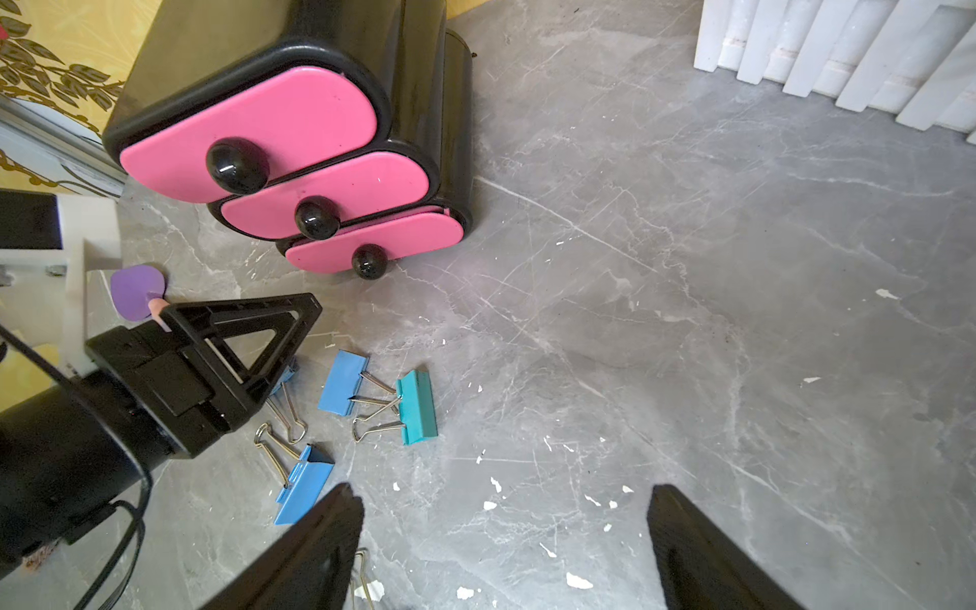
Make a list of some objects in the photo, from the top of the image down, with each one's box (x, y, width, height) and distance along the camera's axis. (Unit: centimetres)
- pink black drawer box: [103, 0, 369, 278], 21.2 cm
- blue binder clip: [318, 350, 78, 66], 30.9 cm
- blue binder clip: [352, 370, 86, 75], 26.7 cm
- blue binder clip: [254, 422, 80, 103], 28.3 cm

